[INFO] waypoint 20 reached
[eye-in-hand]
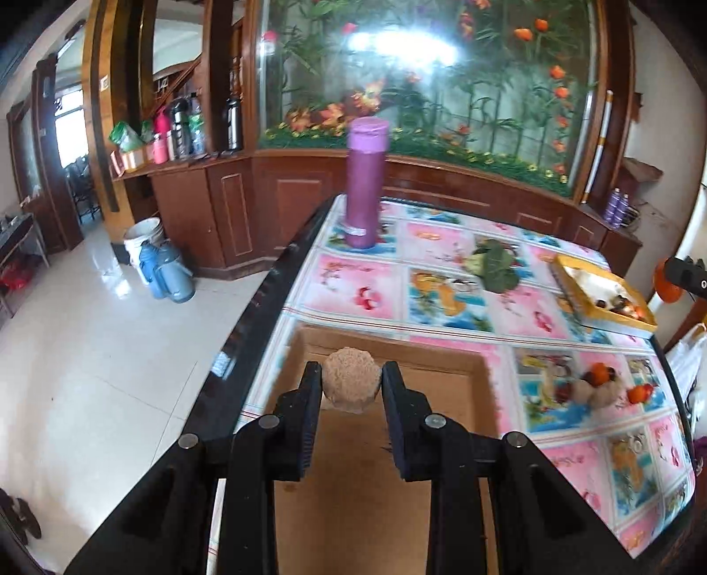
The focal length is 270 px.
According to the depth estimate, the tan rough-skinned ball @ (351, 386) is 4.3 inches from the camera.
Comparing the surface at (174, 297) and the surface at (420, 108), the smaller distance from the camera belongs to the surface at (420, 108).
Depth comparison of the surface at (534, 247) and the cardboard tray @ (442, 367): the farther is the surface at (534, 247).
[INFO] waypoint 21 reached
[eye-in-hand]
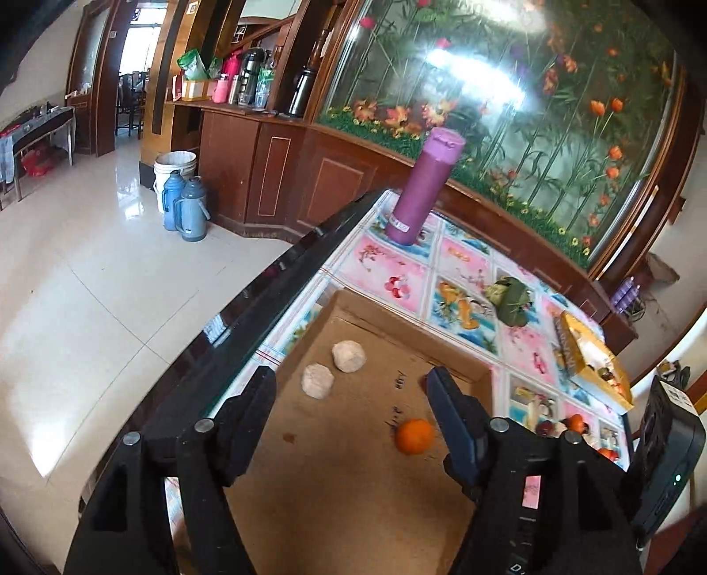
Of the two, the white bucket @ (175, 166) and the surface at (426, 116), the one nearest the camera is the surface at (426, 116).
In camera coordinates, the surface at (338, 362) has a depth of 9.9 inches.
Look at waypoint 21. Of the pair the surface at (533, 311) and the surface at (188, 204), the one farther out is the surface at (188, 204).
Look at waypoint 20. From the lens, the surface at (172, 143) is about 44.0 inches away.
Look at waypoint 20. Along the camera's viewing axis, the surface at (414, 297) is 15.2 inches out.
